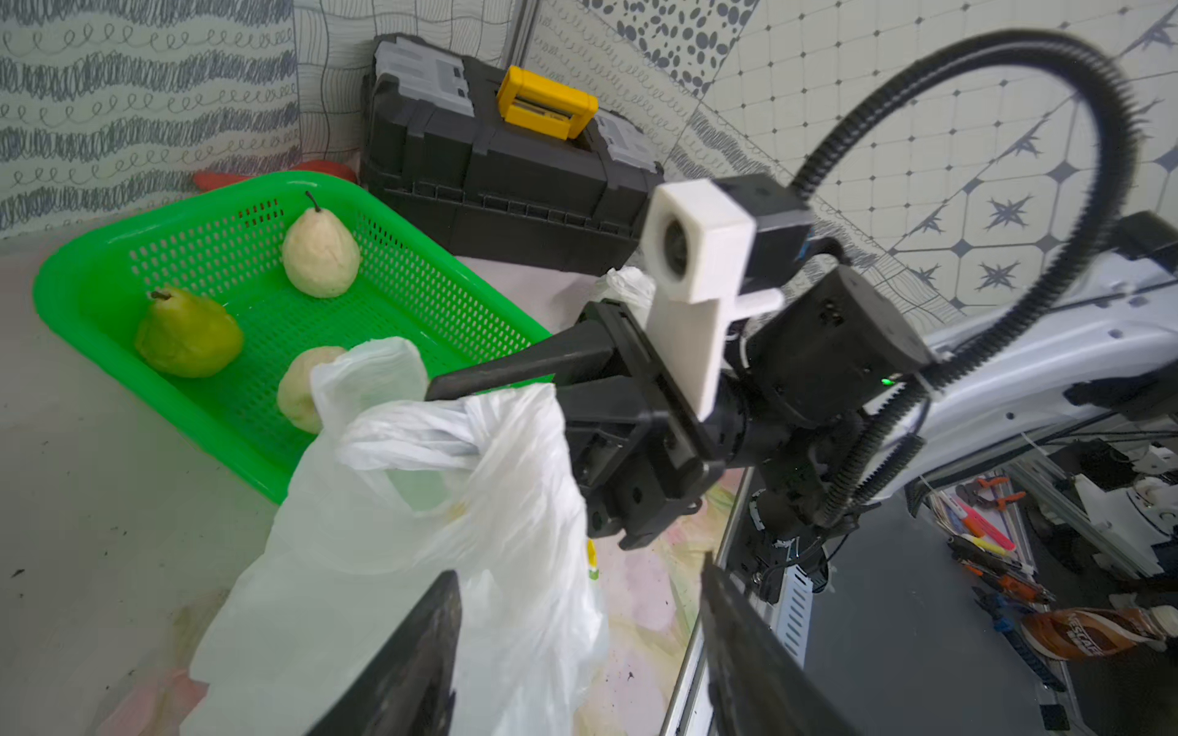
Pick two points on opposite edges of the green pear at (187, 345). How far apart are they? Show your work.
True size ~ 6.5 cm
Edge pixels: (177, 376), (204, 297)
Size in the image = sqrt((204 - 177)**2 + (376 - 297)**2) = 83 px
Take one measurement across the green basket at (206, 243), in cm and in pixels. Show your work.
True size ~ 27.8 cm
Edge pixels: (188, 436), (376, 199)
Size in the image = sqrt((376 - 188)**2 + (436 - 199)**2) = 303 px
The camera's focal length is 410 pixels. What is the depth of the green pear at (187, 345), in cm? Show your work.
Distance from the camera = focal length * true size / size in the image = 410 * 6.5 / 83 = 32.1 cm
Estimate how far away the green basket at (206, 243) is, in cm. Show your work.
Distance from the camera = focal length * true size / size in the image = 410 * 27.8 / 303 = 37.6 cm
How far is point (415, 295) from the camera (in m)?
0.479
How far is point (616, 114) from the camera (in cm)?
66.6
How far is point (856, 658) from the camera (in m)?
0.506
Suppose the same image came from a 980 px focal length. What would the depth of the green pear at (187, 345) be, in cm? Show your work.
Distance from the camera = focal length * true size / size in the image = 980 * 6.5 / 83 = 76.7 cm
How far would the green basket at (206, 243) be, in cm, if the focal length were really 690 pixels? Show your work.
Distance from the camera = focal length * true size / size in the image = 690 * 27.8 / 303 = 63.3 cm
